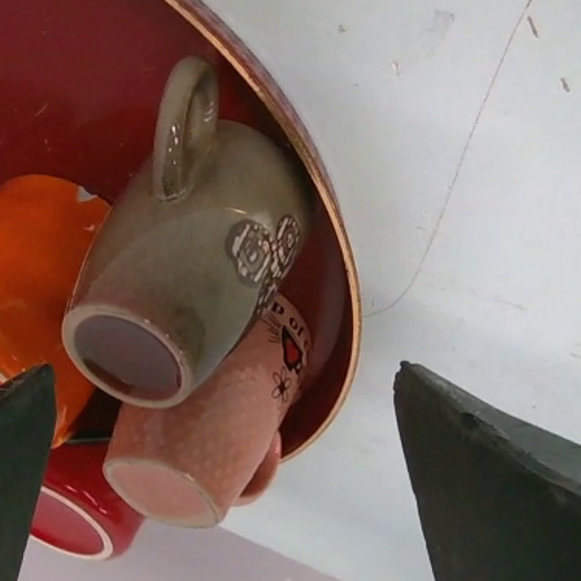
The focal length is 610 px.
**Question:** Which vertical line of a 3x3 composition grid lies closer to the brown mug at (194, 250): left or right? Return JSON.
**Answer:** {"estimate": "left"}

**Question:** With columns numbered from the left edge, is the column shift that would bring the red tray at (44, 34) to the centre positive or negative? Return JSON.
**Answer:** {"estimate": "positive"}

